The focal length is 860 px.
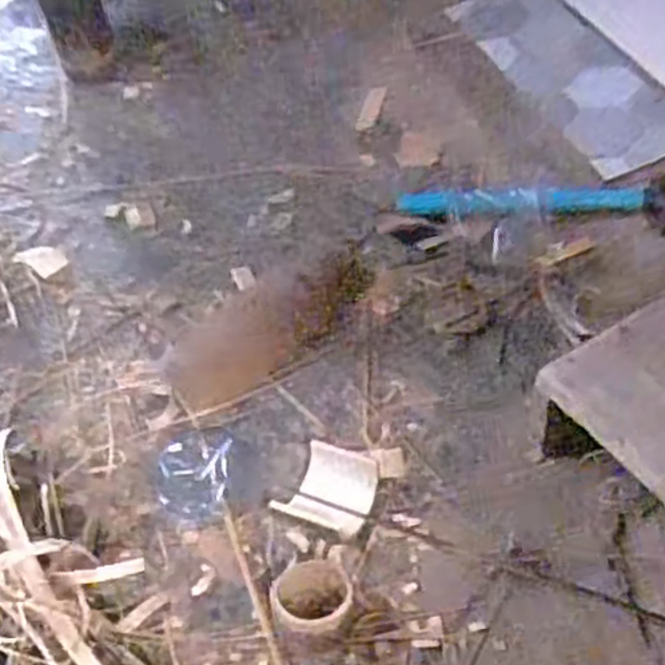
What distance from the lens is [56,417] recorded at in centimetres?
76.1

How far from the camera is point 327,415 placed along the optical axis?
752mm

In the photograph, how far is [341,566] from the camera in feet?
2.101

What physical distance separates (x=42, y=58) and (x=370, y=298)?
23.50 inches

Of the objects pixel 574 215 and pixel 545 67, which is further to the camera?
pixel 545 67

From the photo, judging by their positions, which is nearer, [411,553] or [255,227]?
[411,553]

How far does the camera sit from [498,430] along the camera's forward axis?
0.729 meters

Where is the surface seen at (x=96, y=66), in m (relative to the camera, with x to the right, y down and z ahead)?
(-0.279, -0.306, 1.085)

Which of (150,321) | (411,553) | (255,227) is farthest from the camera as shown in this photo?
(255,227)

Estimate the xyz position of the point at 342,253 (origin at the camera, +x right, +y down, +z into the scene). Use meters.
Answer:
(0.010, -0.074, 0.875)

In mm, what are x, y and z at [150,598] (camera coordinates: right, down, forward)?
(-140, 204, 632)

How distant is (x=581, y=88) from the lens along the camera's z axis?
962 mm

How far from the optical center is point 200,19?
104.2cm

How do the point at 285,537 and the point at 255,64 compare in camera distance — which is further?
the point at 255,64

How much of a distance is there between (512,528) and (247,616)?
219 mm

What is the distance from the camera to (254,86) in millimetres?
1123

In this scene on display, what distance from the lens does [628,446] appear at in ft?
1.901

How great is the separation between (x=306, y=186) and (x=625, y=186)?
326mm

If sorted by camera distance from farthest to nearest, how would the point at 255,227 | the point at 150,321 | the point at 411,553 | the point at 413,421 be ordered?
the point at 255,227 > the point at 150,321 > the point at 413,421 > the point at 411,553

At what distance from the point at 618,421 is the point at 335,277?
1.142ft

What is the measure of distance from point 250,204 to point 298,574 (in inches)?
18.15

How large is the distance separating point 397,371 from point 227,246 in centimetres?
24.3

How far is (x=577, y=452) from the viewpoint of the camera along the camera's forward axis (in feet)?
2.233
